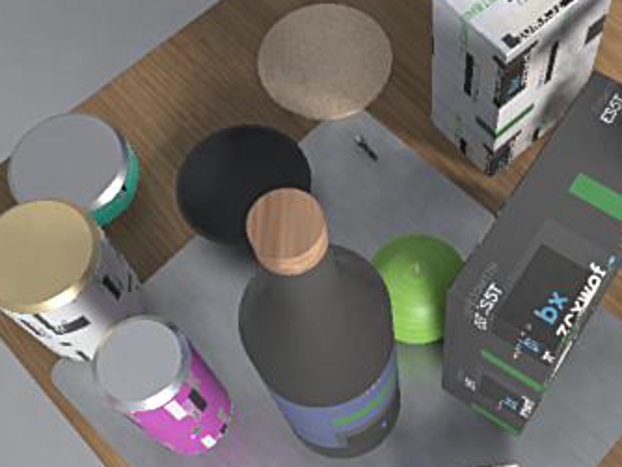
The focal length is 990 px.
[INFO] the coaster at (324, 62) or the point at (164, 371) in front: the point at (164, 371)
[INFO] lens-to-bottle at (319, 330) distance: 44.7 cm
[INFO] the box at (555, 250) depth from viewpoint: 47.4 cm
[INFO] greater camera distance (the point at (358, 440), the point at (243, 255)): the point at (243, 255)
[INFO] d(the box at (555, 250), the can at (58, 276)): 29.3 cm
[INFO] closest between the can at (58, 276) and the point at (362, 30): the can at (58, 276)
